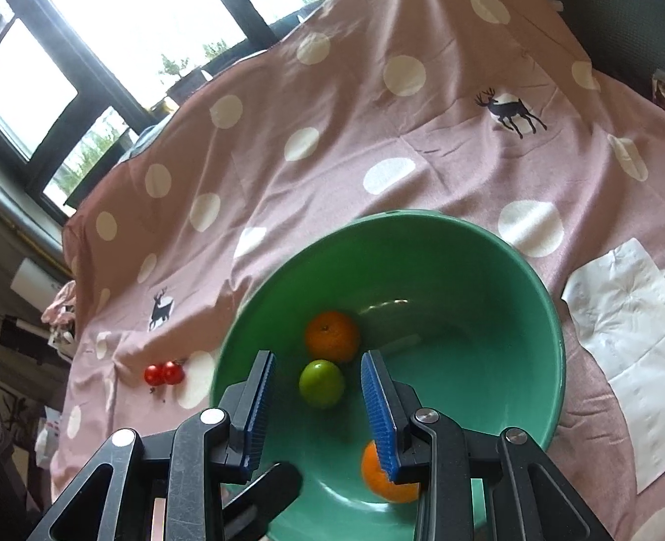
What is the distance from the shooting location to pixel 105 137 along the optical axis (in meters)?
0.953

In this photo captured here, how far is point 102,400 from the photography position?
361 millimetres

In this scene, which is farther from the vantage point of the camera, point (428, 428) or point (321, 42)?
point (321, 42)

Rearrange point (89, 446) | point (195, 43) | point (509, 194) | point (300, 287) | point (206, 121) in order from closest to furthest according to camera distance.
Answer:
point (300, 287) < point (509, 194) < point (89, 446) < point (206, 121) < point (195, 43)

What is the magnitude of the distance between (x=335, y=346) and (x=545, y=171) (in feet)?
0.910

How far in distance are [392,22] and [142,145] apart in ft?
1.784

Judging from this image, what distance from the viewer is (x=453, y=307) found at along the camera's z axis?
0.202m

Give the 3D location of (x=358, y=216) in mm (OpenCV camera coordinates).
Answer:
(26, -54, 303)

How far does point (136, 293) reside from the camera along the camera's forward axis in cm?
50.7

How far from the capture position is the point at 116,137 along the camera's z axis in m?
0.978

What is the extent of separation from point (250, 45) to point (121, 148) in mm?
690

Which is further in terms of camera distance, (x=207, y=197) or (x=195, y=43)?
(x=195, y=43)

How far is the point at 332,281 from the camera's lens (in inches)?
9.01

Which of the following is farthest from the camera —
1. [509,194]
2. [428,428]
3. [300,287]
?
[509,194]

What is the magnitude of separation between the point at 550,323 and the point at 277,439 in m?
0.187

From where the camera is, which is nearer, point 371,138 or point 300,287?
point 300,287

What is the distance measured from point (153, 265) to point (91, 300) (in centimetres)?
28.5

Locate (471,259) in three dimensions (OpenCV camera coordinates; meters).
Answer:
(0.084, -0.007, 0.170)

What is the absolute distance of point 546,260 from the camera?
20.0cm

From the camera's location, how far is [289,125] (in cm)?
46.6

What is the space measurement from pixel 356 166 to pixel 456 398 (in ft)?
1.025

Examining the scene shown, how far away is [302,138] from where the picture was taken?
45.2 cm

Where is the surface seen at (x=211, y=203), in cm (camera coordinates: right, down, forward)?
(-20.6, -11.6, 48.6)
